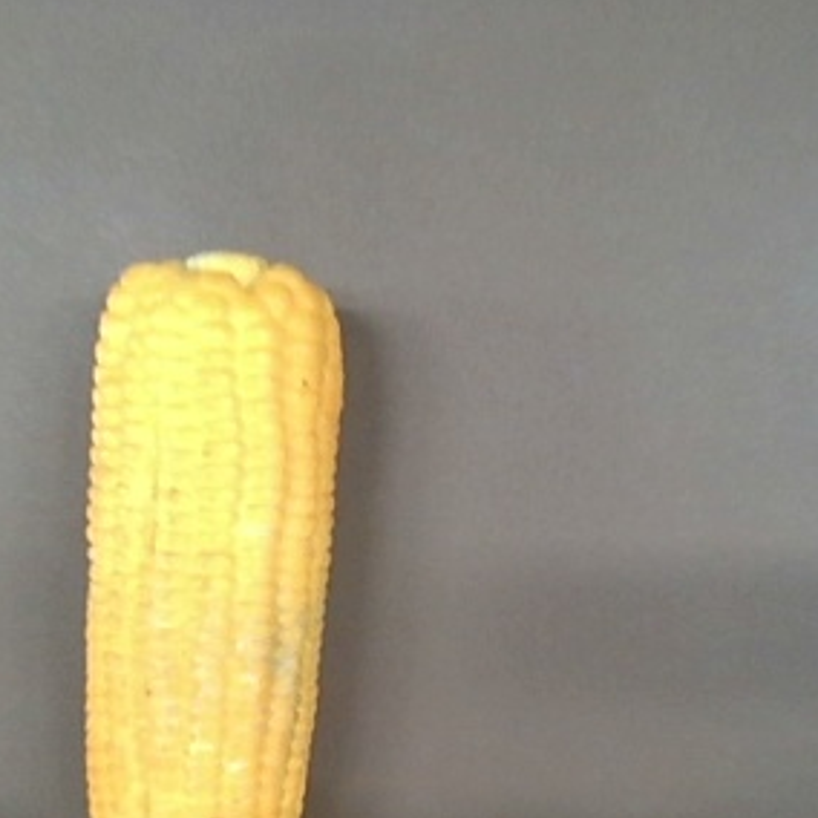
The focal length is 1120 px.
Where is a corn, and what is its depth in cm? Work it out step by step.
Position in the image: (217, 378)
Endpoints: (88, 622), (321, 633)
Span in pixels = sqrt((321 - 88)^2 + (633 - 622)^2) = 233 px
Physical span: about 4.6 cm
Depth = focal length * physical span / span in pixels = 1120 * 4.6 / 233 = 22.1 cm
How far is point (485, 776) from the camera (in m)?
0.264
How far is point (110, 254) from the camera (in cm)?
25.0
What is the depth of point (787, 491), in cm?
25.7
